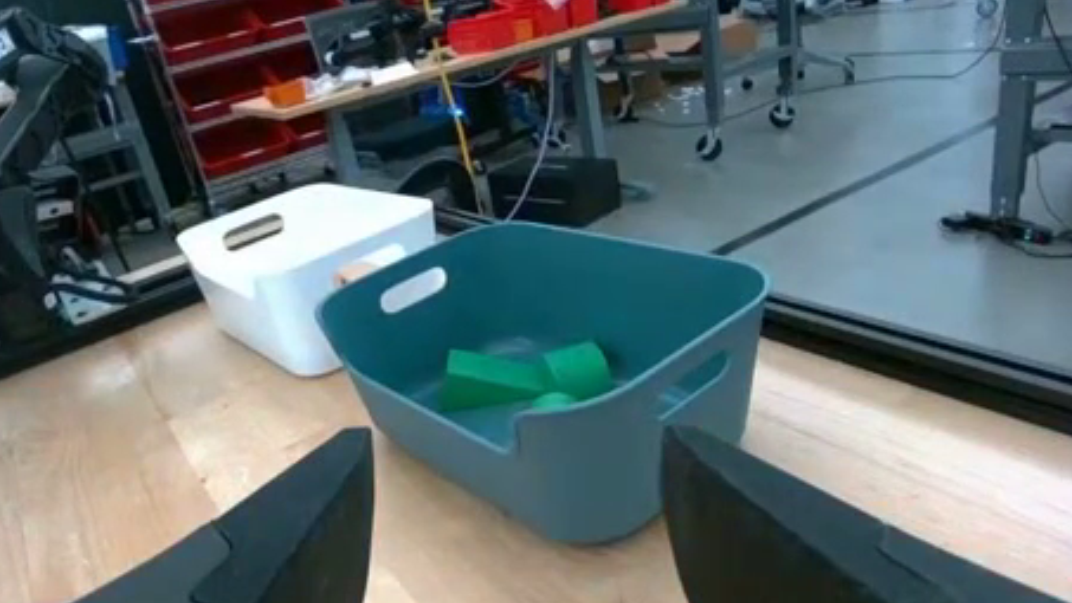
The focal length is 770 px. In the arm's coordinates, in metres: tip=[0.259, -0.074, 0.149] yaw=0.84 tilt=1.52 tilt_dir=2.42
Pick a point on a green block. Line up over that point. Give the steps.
Green block: pixel (488, 379)
Going straight down, the gripper lands: below the picture
Error right in the picture: about -0.016 m
Error up in the picture: about 0.278 m
Picture right, in the arm's axes = (cos(yaw), sin(yaw)) = (cos(0.84), sin(0.84)) = (0.667, 0.745)
Picture up, in the arm's axes = (-sin(yaw), cos(yaw)) = (-0.745, 0.667)
Move = error right * picture right + error up * picture up = -0.016 * (0.667, 0.745) + 0.278 * (-0.745, 0.667) = (-0.218, 0.174) m
Target = tip + move = (0.259, -0.074) + (-0.218, 0.174) = (0.041, 0.100) m
Distance to move = sqrt((-0.218)^2 + 0.174^2) = 0.279 m
Lined up before moving (within 0.02 m)? 0.279 >= 0.02, so no
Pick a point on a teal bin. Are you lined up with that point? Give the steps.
Teal bin: pixel (514, 289)
Going straight down, the gripper lands: below the picture
Error right in the picture: about 0.009 m
Error up in the picture: about 0.338 m
Picture right, in the arm's axes = (cos(yaw), sin(yaw)) = (cos(0.84), sin(0.84)) = (0.667, 0.745)
Picture up, in the arm's axes = (-sin(yaw), cos(yaw)) = (-0.745, 0.667)
Move = error right * picture right + error up * picture up = 0.009 * (0.667, 0.745) + 0.338 * (-0.745, 0.667) = (-0.246, 0.232) m
Target = tip + move = (0.259, -0.074) + (-0.246, 0.232) = (0.013, 0.158) m
Distance to move = sqrt((-0.246)^2 + 0.232^2) = 0.338 m
Lined up (within 0.02 m)? 0.338 >= 0.02, so no
